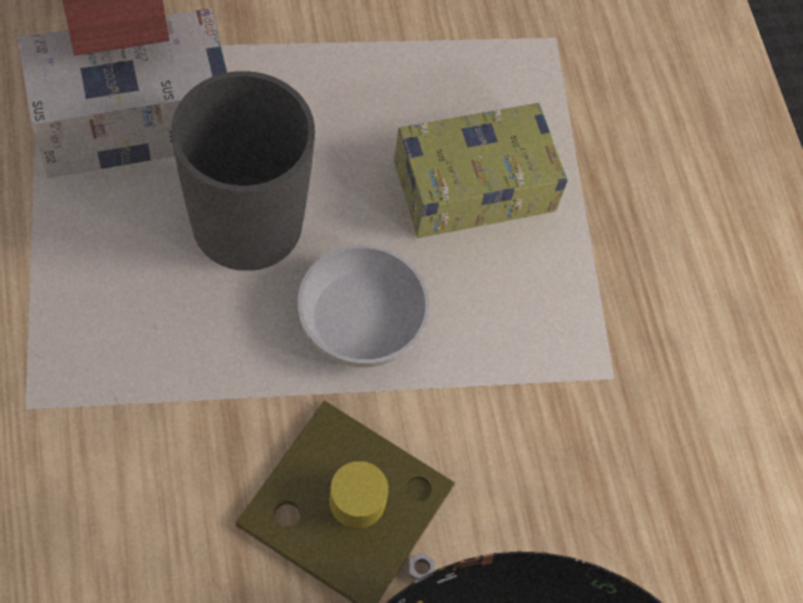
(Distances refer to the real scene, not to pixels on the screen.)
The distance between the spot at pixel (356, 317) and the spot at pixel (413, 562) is 18 cm.
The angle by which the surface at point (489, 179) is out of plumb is 90 degrees.
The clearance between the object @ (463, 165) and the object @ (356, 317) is 3 cm.
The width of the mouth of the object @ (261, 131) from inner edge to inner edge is 8 cm.
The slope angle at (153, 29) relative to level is 57 degrees.
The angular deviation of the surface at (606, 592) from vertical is 19 degrees.
